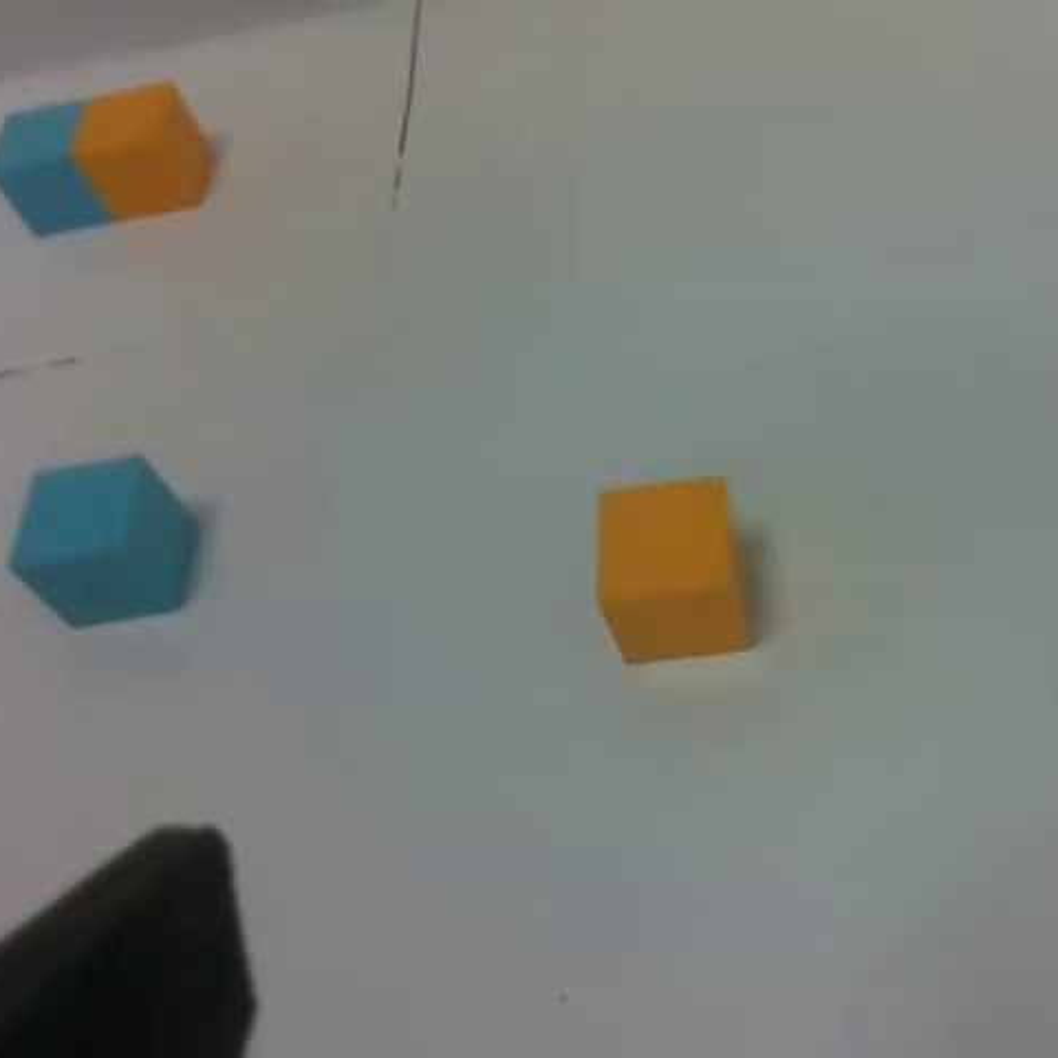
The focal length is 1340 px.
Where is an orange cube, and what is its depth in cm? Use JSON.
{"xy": [675, 569], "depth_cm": 33.2}
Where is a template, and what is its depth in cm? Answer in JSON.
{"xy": [102, 155], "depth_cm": 48.4}
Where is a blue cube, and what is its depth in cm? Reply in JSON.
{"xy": [102, 534], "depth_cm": 36.2}
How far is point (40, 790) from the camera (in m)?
0.354
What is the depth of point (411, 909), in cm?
32.4
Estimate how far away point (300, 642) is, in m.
0.376
